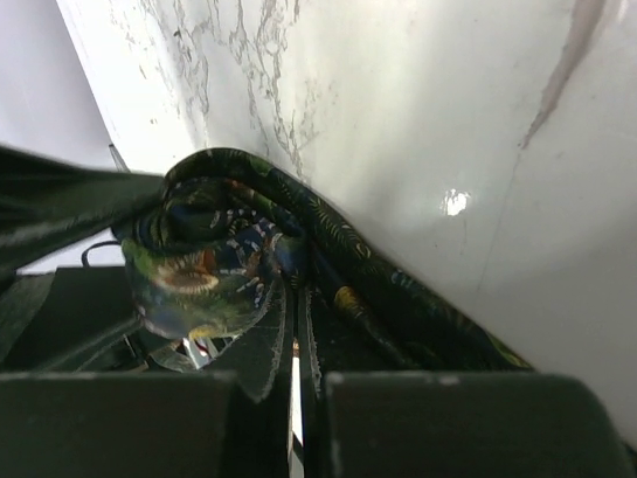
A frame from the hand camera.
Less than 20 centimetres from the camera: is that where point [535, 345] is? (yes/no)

yes

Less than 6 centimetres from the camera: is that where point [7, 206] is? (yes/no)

no

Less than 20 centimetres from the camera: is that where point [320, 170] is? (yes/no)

yes

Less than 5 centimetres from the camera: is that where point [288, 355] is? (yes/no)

no

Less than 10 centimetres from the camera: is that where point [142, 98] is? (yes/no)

no

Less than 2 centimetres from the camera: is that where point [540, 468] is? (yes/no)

no

